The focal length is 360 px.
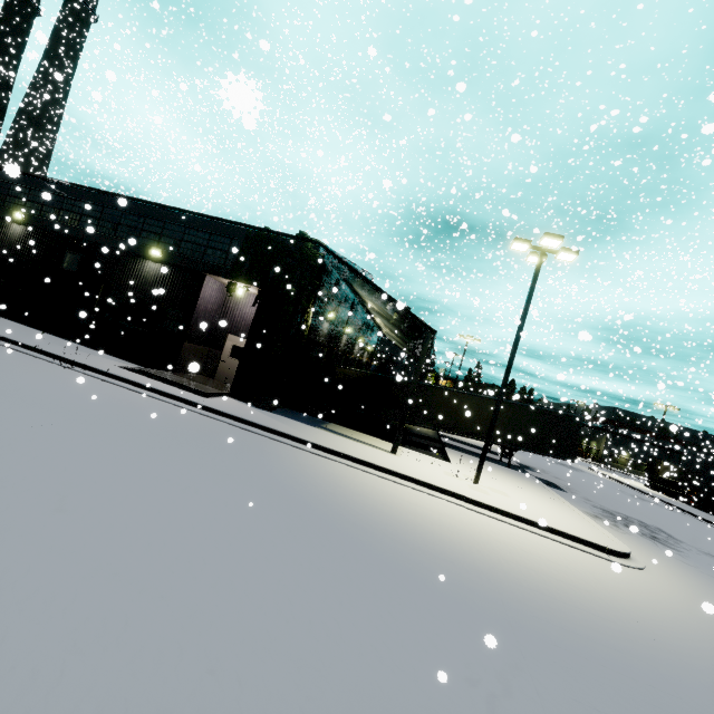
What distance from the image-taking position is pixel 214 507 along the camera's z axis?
638 cm

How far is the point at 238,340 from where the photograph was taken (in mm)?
18859

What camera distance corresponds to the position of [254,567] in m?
4.98

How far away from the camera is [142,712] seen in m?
2.79

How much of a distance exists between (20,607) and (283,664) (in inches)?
99.8

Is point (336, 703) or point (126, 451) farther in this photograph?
point (126, 451)

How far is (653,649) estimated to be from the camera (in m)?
6.13

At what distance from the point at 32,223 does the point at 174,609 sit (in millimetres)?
24133

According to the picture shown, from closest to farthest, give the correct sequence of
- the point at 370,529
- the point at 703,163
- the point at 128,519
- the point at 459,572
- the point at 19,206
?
the point at 128,519, the point at 459,572, the point at 370,529, the point at 703,163, the point at 19,206

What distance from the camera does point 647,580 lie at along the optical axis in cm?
966

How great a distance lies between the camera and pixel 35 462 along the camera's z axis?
5.98 meters

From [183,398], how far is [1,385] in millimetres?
4858

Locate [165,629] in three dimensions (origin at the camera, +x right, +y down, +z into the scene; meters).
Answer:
(-1.92, 2.73, 3.57)

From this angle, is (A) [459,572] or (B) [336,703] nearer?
(B) [336,703]

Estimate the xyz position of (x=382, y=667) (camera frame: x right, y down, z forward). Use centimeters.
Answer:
(28, 341, 392)

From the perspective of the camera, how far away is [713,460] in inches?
1315

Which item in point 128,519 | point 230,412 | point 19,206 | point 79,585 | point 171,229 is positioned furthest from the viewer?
point 19,206

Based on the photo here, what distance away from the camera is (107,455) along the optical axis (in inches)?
279

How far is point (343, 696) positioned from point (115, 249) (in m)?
21.1

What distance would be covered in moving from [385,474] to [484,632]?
22.2 ft

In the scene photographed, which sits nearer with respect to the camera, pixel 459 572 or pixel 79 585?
pixel 79 585

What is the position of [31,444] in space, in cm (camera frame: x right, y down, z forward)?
(-599, 161, 657)

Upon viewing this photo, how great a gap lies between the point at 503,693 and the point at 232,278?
16.1m
